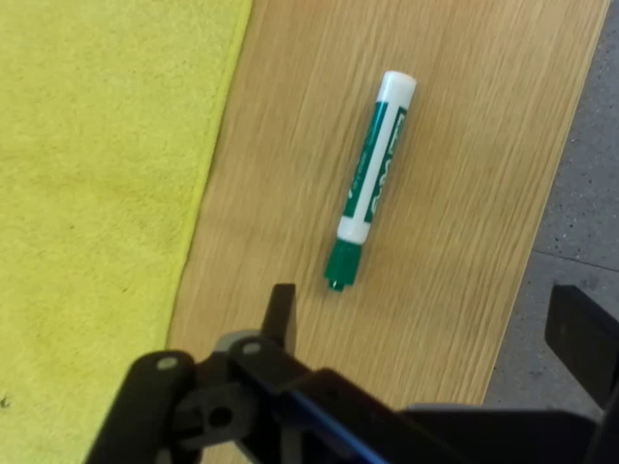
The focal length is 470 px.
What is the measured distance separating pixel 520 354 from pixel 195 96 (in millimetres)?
1105

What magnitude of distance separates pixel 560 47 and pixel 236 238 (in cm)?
21.7

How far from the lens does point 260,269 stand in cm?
27.2

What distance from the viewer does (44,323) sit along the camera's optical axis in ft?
0.875

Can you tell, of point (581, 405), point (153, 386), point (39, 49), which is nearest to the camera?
point (153, 386)

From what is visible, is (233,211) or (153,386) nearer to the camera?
(153,386)

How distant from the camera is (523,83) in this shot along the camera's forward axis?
26.8 centimetres

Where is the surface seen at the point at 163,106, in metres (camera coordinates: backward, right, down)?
(-0.258, -0.078, -0.067)

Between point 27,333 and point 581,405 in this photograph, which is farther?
point 581,405

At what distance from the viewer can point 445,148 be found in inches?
10.61

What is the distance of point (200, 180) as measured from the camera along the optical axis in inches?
10.27

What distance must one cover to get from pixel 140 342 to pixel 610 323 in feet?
0.764

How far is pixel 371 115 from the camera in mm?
267

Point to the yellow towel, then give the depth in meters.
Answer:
(62, 194), 0.259 meters

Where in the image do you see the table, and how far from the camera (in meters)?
(455, 194), 0.272 meters

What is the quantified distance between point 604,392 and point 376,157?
0.159m

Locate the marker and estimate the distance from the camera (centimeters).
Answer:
(371,170), 25.5 centimeters

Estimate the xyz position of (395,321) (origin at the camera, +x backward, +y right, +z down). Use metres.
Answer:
(-0.279, 0.051, 0.054)

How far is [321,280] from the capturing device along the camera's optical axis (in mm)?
275

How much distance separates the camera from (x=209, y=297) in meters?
0.272
